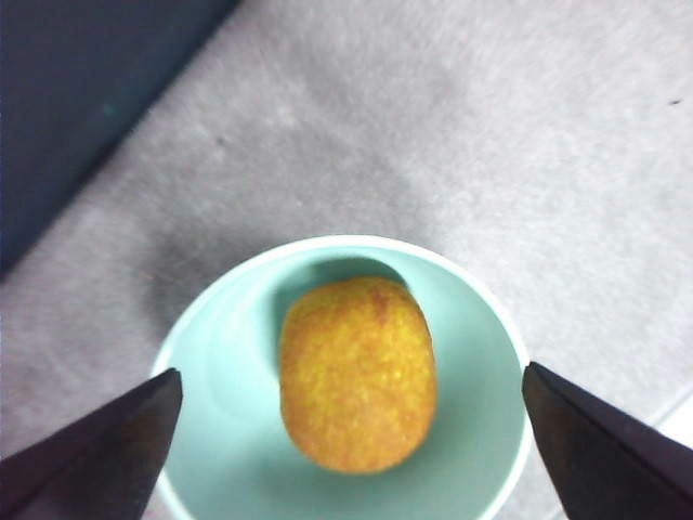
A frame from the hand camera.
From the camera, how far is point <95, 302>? Approx. 0.193 metres.
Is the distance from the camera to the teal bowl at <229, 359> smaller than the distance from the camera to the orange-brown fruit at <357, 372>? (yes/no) No.
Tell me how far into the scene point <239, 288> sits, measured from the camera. Approx. 0.178 metres.
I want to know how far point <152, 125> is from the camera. Approx. 0.181 metres.
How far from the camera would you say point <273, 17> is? Approx. 0.176 metres.
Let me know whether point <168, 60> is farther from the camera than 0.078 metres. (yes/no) Yes.
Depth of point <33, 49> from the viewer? Approx. 0.168 metres.
